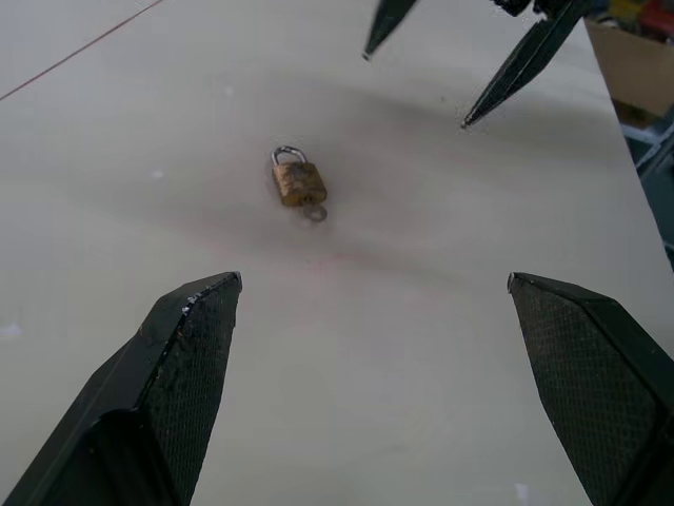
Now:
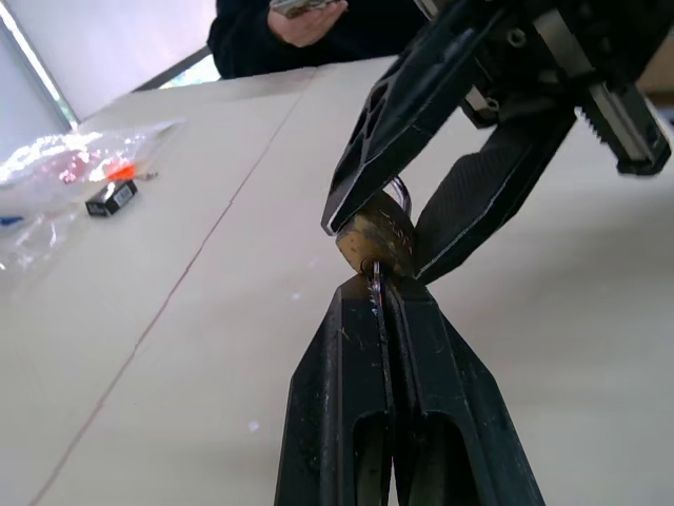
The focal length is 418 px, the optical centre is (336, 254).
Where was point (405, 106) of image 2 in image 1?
moved
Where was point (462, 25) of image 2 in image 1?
moved
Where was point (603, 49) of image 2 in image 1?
moved
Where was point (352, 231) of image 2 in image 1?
moved
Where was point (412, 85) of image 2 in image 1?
moved
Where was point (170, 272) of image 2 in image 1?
[90, 26]
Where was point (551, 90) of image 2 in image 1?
moved
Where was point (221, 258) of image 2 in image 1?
[155, 35]
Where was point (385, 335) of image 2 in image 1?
on the gripper
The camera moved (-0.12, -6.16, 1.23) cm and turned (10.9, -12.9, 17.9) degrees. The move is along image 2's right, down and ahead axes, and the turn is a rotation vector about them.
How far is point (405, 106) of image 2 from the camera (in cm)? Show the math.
Match in image 1: it moved, so can't triangulate
Estimated depth ≈ 9.8 cm
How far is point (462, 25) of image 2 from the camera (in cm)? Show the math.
Match in image 1: it moved, so can't triangulate
Estimated depth ≈ 10.2 cm
